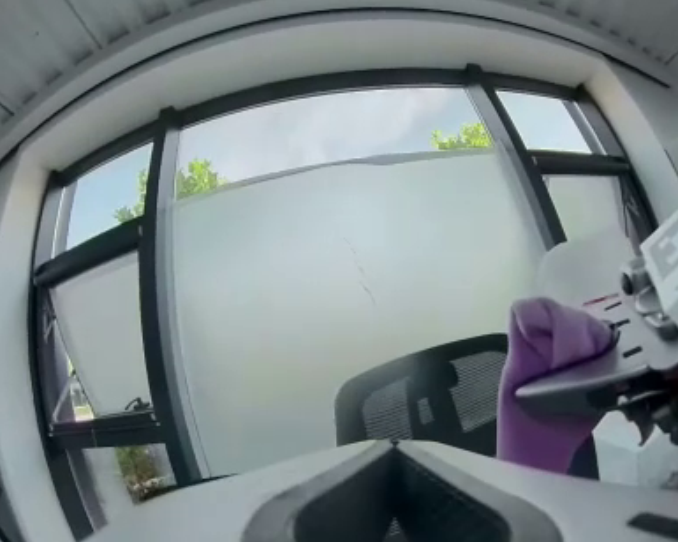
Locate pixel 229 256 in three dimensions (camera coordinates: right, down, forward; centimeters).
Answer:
(-45.4, -6.7, 109.8)

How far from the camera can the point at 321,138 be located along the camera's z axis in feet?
4.098

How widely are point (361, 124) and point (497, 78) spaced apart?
93.7 centimetres

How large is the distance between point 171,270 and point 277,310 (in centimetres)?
52.1

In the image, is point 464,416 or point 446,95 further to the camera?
point 446,95

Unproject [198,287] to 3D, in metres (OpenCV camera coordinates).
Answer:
(-0.590, 0.059, 1.075)

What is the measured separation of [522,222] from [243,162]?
4.373 feet

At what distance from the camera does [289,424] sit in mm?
902

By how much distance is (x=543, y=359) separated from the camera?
147mm

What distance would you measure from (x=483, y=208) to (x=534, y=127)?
79.9cm

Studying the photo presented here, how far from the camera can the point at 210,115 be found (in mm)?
1317

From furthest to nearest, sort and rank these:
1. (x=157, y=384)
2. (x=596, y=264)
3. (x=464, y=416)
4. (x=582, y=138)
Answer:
(x=582, y=138)
(x=157, y=384)
(x=596, y=264)
(x=464, y=416)

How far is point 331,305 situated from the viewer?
100.8cm

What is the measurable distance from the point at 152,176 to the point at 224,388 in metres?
0.996

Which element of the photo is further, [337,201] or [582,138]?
[582,138]

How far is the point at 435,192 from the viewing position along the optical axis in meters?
1.103

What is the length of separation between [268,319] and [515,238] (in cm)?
110.4

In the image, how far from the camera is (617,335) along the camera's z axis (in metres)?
0.122

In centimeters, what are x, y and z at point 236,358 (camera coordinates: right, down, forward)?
(-40.5, 32.9, 98.6)

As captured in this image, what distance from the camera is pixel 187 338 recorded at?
3.358 feet

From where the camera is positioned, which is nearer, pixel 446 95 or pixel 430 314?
pixel 430 314

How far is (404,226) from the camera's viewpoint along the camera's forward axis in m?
1.071

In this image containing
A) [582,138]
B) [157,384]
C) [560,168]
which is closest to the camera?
[157,384]
